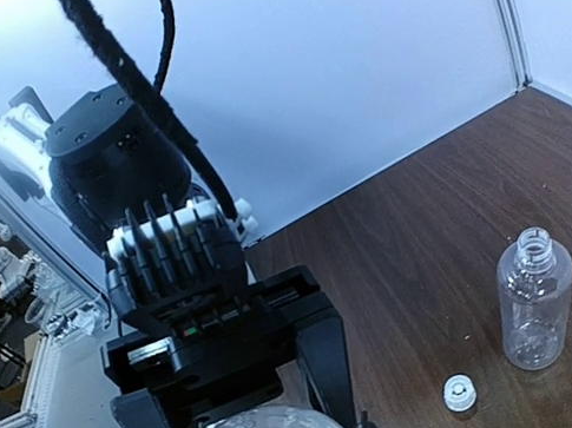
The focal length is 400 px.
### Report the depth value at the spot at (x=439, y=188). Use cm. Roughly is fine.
about 60 cm

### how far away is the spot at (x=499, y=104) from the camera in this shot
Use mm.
about 674 mm

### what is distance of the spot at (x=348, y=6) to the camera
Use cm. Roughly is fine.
about 59 cm

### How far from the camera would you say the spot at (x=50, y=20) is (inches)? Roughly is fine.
about 19 in

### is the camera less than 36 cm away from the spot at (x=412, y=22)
no

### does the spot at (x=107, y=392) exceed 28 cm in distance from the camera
yes

